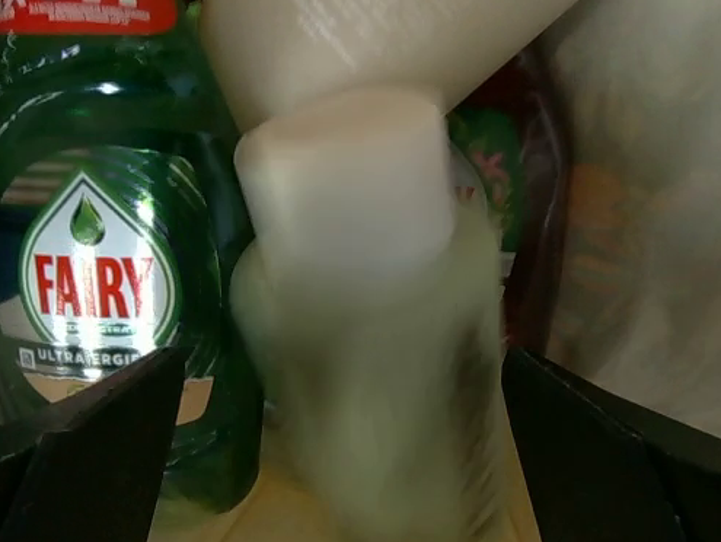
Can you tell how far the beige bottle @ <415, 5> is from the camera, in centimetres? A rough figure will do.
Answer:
Approximately 15 centimetres.
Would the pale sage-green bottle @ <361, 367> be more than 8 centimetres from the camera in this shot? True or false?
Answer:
true
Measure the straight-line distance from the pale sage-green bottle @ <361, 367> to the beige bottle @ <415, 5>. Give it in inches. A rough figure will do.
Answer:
Somewhere around 4 inches.
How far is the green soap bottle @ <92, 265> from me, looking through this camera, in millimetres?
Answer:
It's 151 millimetres away.
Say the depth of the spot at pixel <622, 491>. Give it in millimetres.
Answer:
Depth: 86 millimetres.
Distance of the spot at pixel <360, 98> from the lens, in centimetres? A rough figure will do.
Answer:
14 centimetres from the camera.
